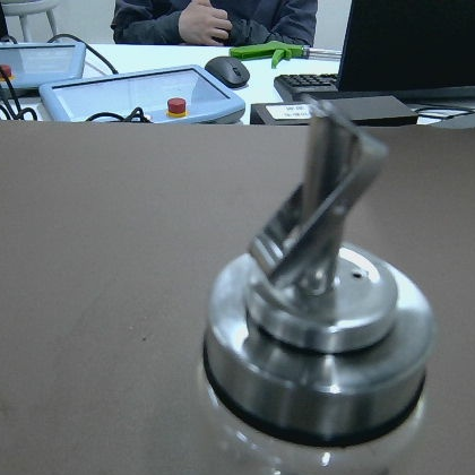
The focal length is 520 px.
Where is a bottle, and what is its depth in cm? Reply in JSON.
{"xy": [318, 338], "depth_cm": 10.2}
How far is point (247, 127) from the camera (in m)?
0.600
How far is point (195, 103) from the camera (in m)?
0.839
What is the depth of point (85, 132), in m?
0.573
